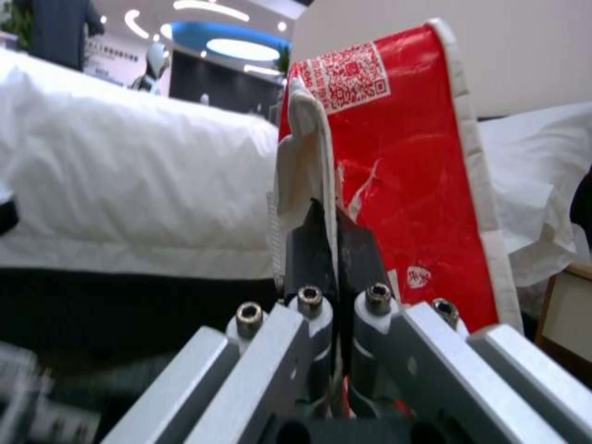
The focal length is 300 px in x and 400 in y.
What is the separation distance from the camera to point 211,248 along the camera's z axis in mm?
537

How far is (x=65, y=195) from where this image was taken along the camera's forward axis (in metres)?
0.446

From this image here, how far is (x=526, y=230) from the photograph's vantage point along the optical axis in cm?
72.2

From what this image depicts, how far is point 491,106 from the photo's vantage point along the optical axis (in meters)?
1.450

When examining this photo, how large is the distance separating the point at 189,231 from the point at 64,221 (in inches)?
7.16

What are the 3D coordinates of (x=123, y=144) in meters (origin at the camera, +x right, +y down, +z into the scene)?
(-0.269, -0.090, 0.461)

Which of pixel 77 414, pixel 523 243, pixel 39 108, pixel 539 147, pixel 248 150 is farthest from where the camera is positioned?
pixel 539 147

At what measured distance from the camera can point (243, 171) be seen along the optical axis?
54.7 cm

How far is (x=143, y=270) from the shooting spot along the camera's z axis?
0.511 meters

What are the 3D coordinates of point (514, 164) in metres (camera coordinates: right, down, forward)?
(0.756, -0.152, 1.043)

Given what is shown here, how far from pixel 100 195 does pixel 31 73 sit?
157mm

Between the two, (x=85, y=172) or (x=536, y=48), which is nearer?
(x=85, y=172)

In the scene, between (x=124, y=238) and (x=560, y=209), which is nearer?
(x=124, y=238)

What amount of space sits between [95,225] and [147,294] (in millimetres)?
131

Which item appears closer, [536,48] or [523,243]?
[523,243]

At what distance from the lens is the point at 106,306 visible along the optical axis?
530 mm

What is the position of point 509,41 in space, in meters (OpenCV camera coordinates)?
(0.991, -0.639, 1.403)

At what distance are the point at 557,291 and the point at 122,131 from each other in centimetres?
105.5

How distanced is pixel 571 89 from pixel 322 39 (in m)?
2.471

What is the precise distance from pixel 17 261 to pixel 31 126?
161mm

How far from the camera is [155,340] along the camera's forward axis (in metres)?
0.579

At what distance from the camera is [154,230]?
500mm

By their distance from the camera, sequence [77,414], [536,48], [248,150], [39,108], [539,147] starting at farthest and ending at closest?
1. [536,48]
2. [539,147]
3. [248,150]
4. [39,108]
5. [77,414]
